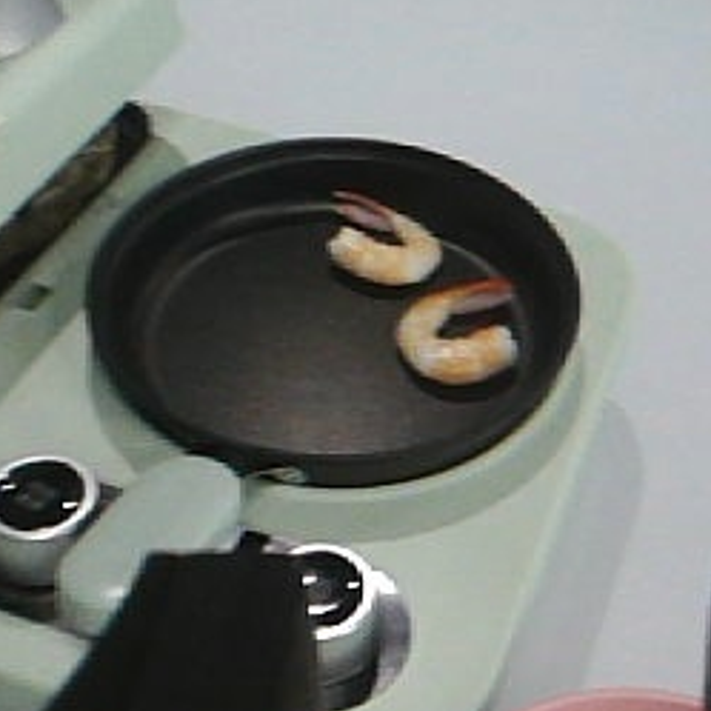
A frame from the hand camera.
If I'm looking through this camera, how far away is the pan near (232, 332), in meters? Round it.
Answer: Roughly 0.48 m from the viewpoint.
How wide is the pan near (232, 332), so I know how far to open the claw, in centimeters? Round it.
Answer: Approximately 16 cm.
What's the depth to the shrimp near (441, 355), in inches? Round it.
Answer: It's 18 in away.
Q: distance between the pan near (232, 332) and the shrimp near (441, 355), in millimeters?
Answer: Just about 73 mm.
